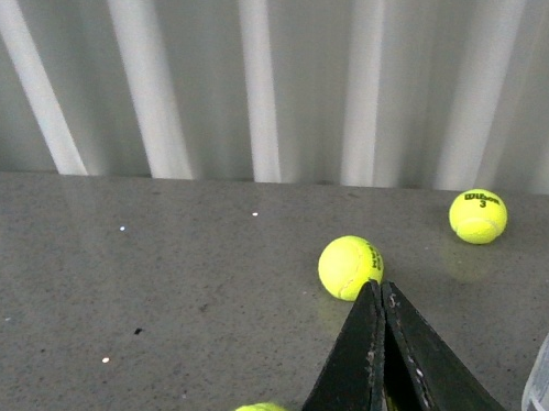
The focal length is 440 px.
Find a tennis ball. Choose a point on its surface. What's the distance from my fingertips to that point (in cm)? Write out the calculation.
Where the fingertips would meet: pixel (369, 299), depth ≈ 10.2 cm
Tennis ball: pixel (349, 260), depth ≈ 43.6 cm
Ahead = object depth − fingertip depth = 43.6 − 10.2 = 33.4 cm
Right of the fingertips ≈ 1.0 cm
Down from the fingertips ≈ 3.2 cm
Distance = √(ahead² + right² + down²) = √(33.4² + 1.0² + 3.2²) = 33.6 cm
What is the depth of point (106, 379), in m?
0.377
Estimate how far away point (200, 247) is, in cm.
52.9
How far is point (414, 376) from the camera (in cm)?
7.0
